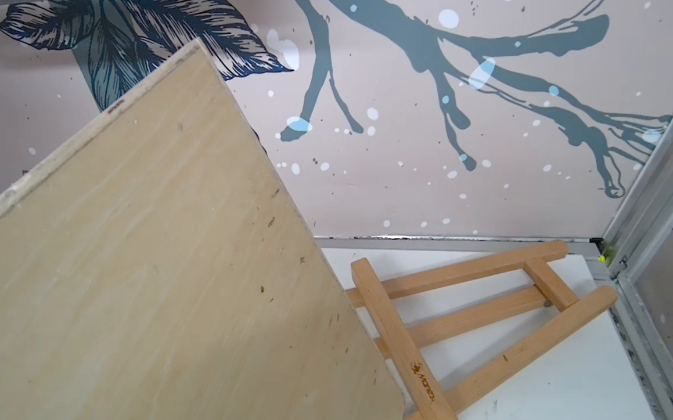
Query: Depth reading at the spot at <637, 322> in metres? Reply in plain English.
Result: That's 0.497 m.
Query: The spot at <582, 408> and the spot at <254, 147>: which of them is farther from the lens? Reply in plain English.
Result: The spot at <582, 408> is farther.
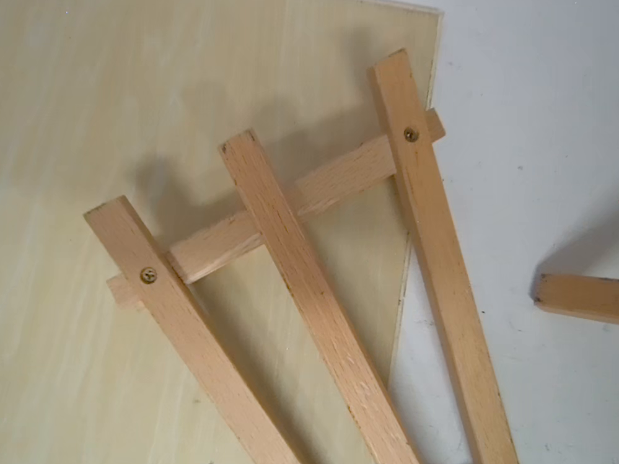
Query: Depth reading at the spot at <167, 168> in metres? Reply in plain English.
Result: That's 0.249 m.
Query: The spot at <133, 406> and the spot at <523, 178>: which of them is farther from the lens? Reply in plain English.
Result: The spot at <523, 178> is farther.
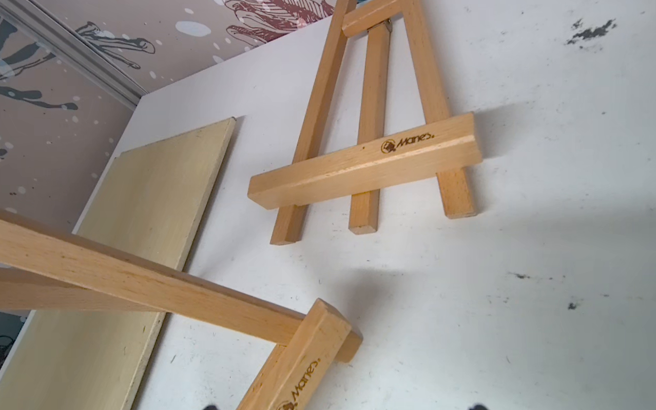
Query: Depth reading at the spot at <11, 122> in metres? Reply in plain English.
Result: That's 0.646 m.
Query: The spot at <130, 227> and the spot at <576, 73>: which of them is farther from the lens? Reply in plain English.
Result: The spot at <130, 227> is farther.
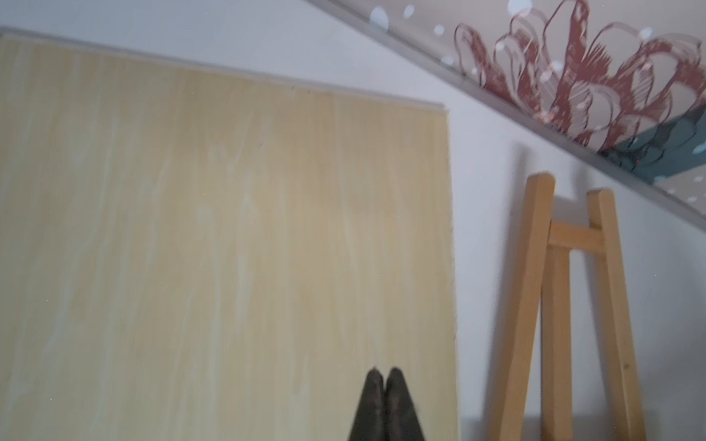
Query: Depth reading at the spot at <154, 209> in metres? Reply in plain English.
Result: That's 0.213 m.
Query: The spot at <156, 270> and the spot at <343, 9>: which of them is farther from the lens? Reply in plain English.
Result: The spot at <343, 9> is farther.
